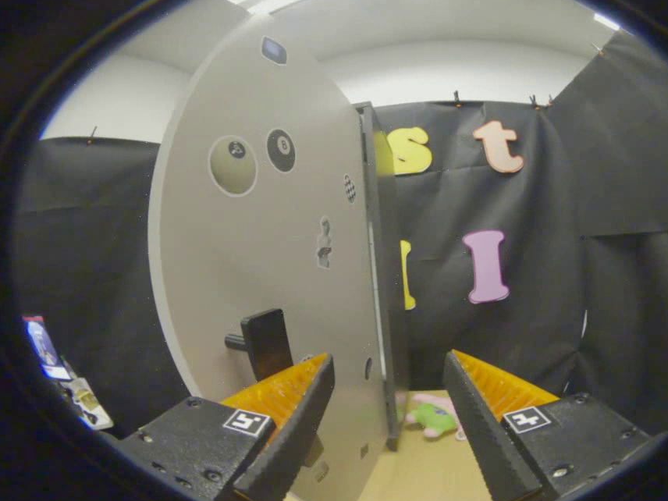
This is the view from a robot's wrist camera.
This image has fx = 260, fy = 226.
Q: Which is the far one, the small plush toy at (433,418) or the point at (541,318)? Tell me briefly.
A: the point at (541,318)
Q: Which is the far one, the point at (590,175) or the point at (372,211)? Tell me briefly.
A: the point at (590,175)
Q: Estimate the distance from the camera to the point at (453,210). Tell me briefly.
A: Around 0.873 metres.
Q: What depth does the camera see the point at (442,332) at? Answer in a sentence.
A: It's roughly 0.880 metres from the lens.
Q: depth from camera for the point at (499,293)
Answer in a sentence.
A: It's about 0.798 metres away.
Q: What is the depth value of the point at (542,285)? Tell me briefly.
A: Estimated at 0.725 metres.
Q: The point at (372,211) is how far from the small plush toy at (433,418)? Tell me briefly.
A: Straight line: 0.639 metres.
